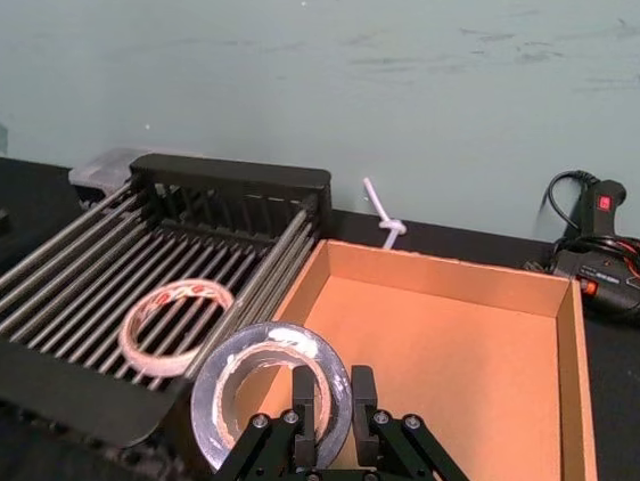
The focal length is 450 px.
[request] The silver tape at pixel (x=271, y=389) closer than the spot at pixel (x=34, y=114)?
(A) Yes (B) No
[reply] (A) Yes
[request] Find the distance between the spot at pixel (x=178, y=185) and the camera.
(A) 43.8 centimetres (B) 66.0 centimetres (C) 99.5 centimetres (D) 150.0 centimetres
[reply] (A) 43.8 centimetres
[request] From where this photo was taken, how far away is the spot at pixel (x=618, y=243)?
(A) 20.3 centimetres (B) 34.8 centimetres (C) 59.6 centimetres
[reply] (B) 34.8 centimetres
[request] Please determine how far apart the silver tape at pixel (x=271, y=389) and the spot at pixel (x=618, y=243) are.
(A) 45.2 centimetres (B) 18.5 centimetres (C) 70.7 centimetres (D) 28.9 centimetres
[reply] (D) 28.9 centimetres
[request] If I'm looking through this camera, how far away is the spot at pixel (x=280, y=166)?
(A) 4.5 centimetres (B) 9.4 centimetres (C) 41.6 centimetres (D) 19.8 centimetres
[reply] (C) 41.6 centimetres
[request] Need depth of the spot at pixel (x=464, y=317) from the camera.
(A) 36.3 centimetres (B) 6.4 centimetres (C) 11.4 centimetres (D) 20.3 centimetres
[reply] (A) 36.3 centimetres
